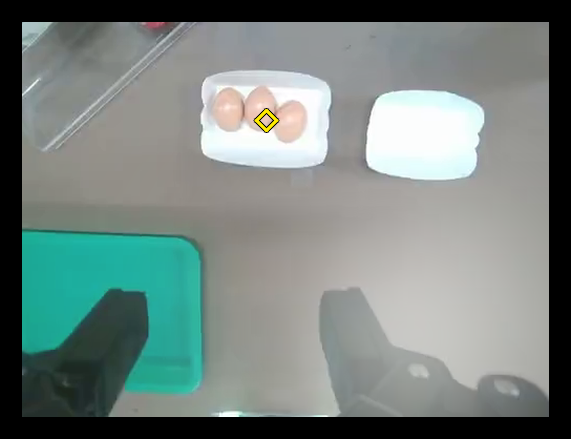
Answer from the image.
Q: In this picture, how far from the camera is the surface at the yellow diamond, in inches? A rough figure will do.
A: 21 in
